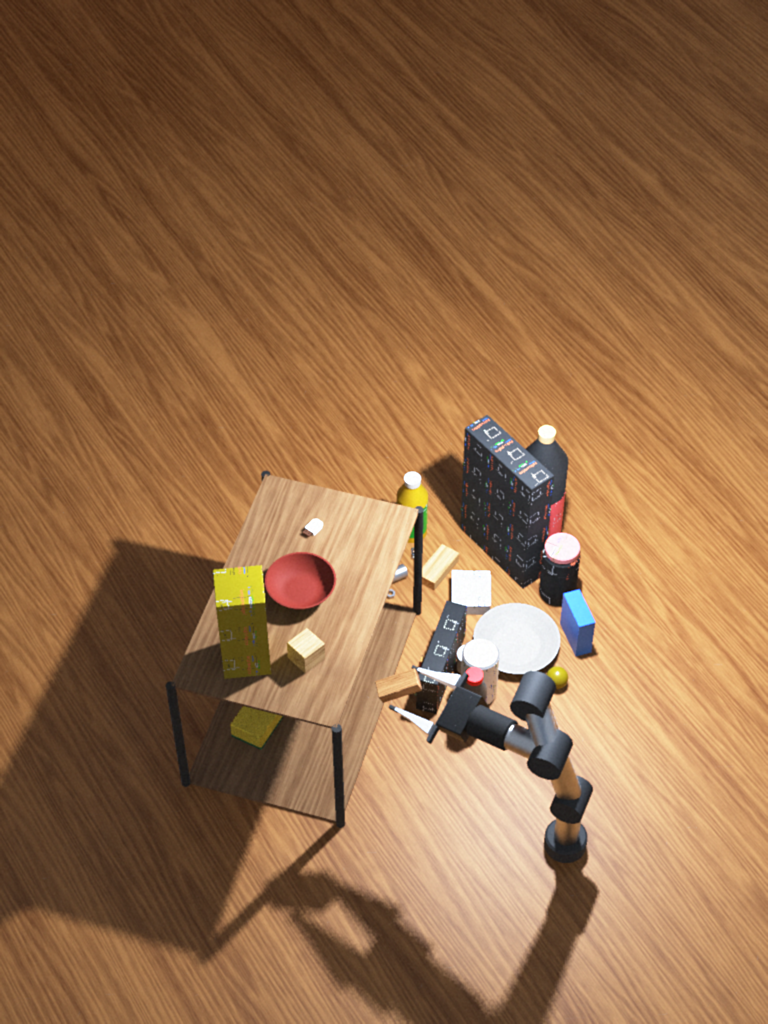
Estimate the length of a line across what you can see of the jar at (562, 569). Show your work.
True size ≈ 6.9 cm
Endpoints: (541, 567), (578, 571)
Size in pixels = √((578 − 541)² + (571 − 567)²) = 37 px
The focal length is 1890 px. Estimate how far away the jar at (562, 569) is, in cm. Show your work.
Distance = focal length × true size ÷ size in pixels = 1890 × 6.9 ÷ 37 = 352.5 cm
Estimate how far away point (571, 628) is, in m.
3.43
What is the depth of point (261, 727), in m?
3.30
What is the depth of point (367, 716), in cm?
336.0
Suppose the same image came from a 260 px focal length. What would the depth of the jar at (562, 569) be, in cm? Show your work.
Distance = focal length × true size ÷ size in pixels = 260 × 6.9 ÷ 37 = 48.5 cm
